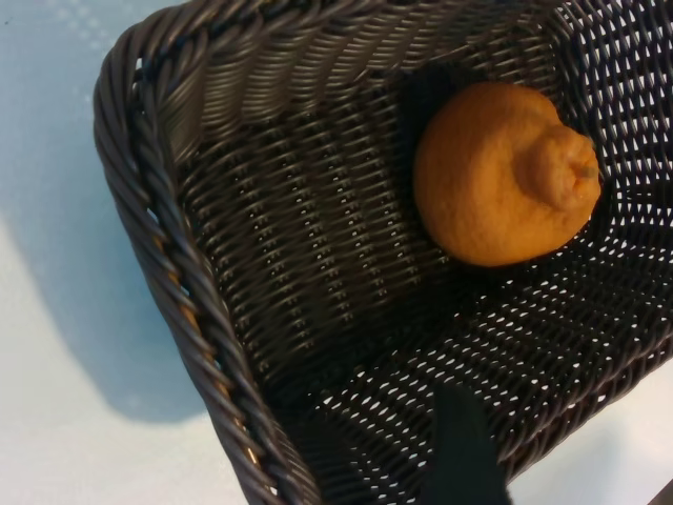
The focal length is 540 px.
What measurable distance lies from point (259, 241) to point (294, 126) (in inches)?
1.54

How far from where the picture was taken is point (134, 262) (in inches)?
6.75

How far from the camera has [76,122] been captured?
0.524ft

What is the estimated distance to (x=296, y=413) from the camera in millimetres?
185

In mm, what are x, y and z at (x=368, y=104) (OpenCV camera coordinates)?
(9, -46, 187)

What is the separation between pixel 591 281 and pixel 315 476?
12.5 cm

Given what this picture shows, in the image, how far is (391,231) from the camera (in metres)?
0.198

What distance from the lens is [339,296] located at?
0.191 meters

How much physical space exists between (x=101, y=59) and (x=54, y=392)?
0.330 ft

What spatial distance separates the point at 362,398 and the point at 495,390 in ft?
0.146

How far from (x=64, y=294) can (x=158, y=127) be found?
7.7 centimetres

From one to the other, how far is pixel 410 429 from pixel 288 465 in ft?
0.173

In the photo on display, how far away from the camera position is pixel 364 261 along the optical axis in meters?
0.194

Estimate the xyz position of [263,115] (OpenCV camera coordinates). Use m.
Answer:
(-0.025, -0.039, 0.171)

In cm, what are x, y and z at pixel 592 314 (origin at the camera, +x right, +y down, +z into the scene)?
(8.9, 2.7, 19.5)

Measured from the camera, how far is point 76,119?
0.160 meters

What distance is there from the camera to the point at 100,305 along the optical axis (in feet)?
0.554

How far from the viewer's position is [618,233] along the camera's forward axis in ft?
0.723
